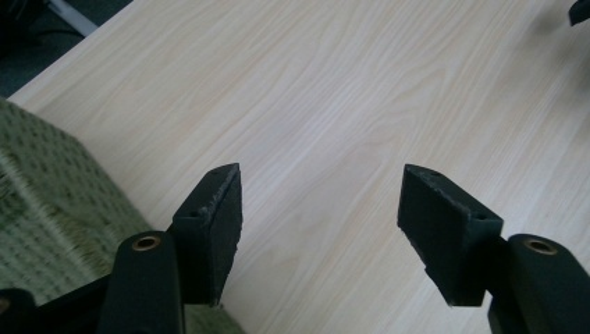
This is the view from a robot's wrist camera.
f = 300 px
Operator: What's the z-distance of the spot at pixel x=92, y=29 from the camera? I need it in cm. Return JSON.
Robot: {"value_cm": 130.2}
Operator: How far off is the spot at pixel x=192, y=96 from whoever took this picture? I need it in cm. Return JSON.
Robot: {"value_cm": 32.0}
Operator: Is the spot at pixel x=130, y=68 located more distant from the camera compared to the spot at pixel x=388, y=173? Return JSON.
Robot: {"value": true}
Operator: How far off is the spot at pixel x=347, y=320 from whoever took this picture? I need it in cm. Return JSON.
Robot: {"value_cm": 23.2}
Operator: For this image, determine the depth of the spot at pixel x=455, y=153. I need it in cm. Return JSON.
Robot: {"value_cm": 27.6}
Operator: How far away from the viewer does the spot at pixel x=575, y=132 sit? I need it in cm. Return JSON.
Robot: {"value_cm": 27.4}
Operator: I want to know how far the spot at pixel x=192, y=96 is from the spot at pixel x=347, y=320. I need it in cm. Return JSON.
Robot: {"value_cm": 25.9}
